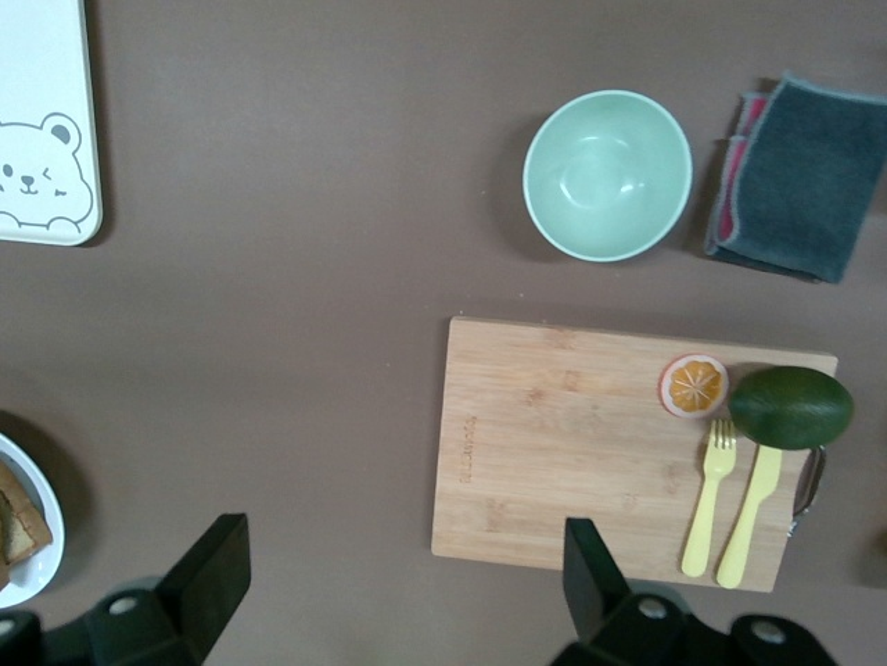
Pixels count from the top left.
Query: As the gripper's camera sees it, which way, up or down, to aim at the green bowl located at (607, 167)?
Result: up
Query: sideways move needed to align with the green bowl located at (607, 167)?
Result: right by 14.1 cm
Query: what sideways move puts the gripper in line with the cutting board located at (559, 430)?
Result: right by 11.5 cm
